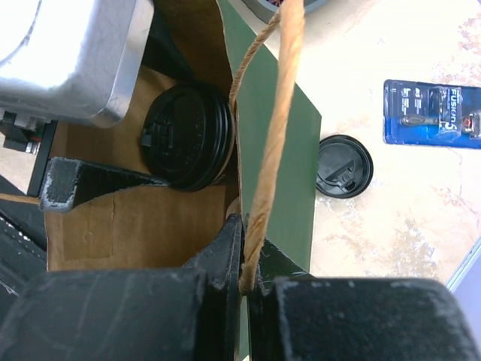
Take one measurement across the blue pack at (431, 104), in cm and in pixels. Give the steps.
Physical size ~ 10.2 cm
Edges: (430, 145), (433, 83)
Apparent size = sqrt((433 - 430)**2 + (145 - 83)**2) = 62 px
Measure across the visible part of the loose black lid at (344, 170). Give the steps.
Physical size ~ 9.2 cm
Edges: (342, 198), (348, 136)
Apparent size = sqrt((348 - 342)**2 + (198 - 136)**2) = 62 px
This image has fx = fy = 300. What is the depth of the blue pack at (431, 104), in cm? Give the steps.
Depth = focal length * physical size / apparent size = 300 * 10.2 / 62 = 49.4 cm
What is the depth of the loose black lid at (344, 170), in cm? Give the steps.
Depth = focal length * physical size / apparent size = 300 * 9.2 / 62 = 44.5 cm
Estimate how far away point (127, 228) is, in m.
0.234
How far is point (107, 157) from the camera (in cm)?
21.2
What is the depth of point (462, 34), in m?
0.490
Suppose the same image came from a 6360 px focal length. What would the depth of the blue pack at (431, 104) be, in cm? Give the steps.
Depth = focal length * physical size / apparent size = 6360 * 10.2 / 62 = 1046.3 cm
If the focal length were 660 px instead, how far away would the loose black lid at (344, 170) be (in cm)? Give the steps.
Depth = focal length * physical size / apparent size = 660 * 9.2 / 62 = 97.9 cm
